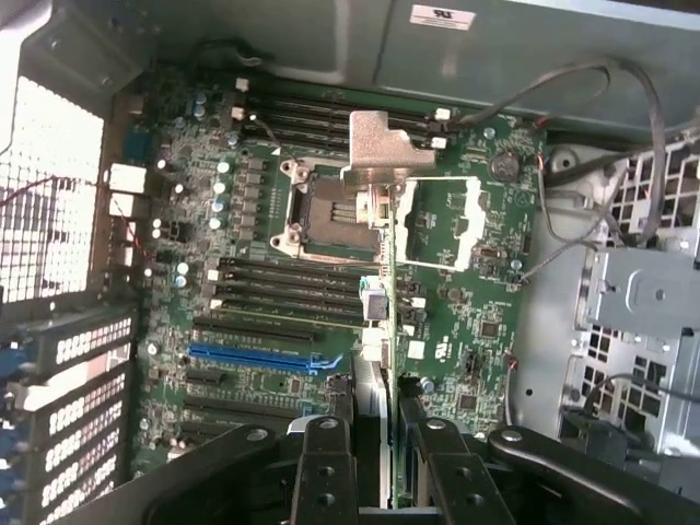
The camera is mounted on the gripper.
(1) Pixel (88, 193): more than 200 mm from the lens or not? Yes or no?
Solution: Yes
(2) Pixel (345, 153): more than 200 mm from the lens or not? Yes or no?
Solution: Yes
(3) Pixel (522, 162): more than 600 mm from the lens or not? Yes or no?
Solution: No
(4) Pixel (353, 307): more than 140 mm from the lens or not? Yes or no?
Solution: Yes
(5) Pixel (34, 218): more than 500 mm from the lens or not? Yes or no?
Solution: No
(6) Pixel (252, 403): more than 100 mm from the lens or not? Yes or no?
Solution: Yes
